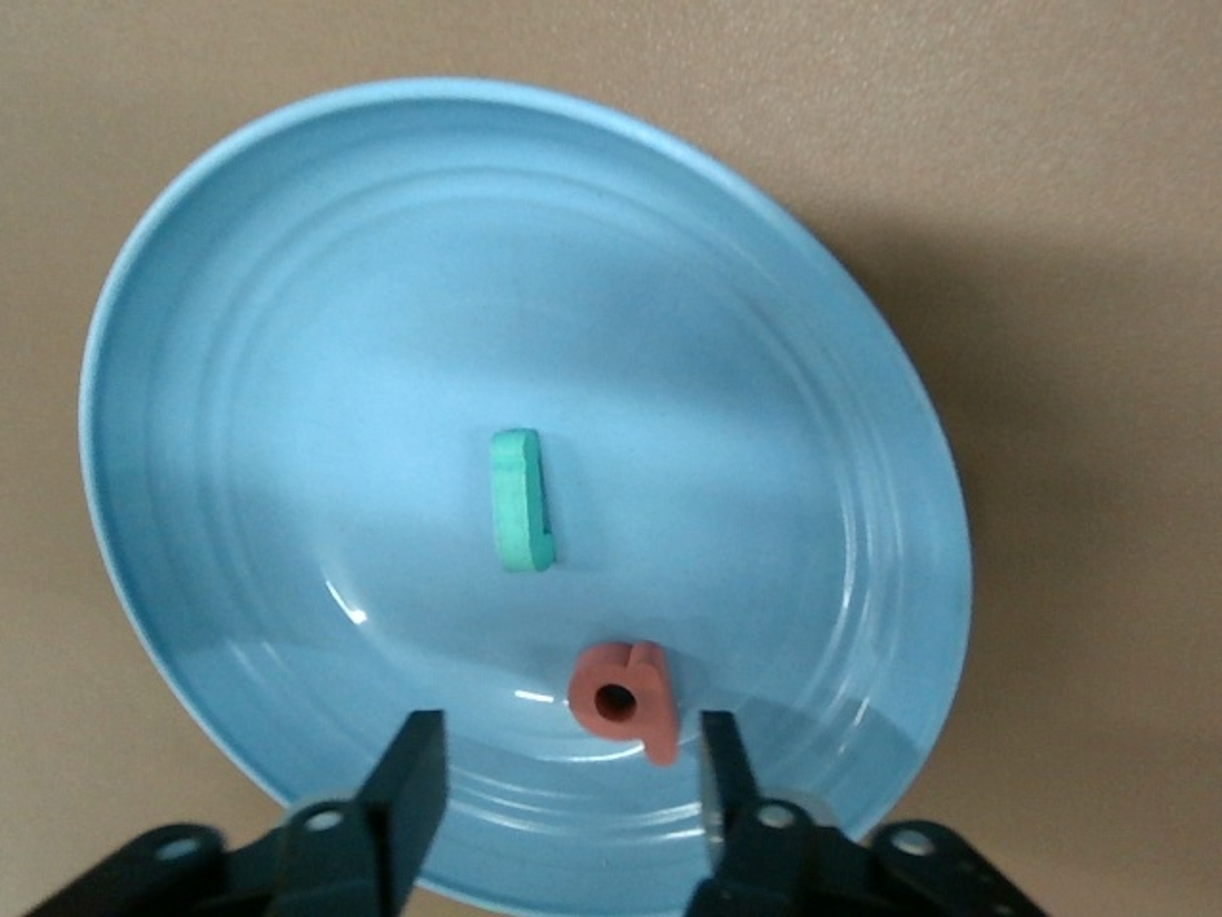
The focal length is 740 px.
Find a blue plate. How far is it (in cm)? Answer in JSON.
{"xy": [289, 342], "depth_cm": 17.0}
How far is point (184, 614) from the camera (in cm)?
19.2
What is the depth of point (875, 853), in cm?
10.4
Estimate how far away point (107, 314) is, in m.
0.15
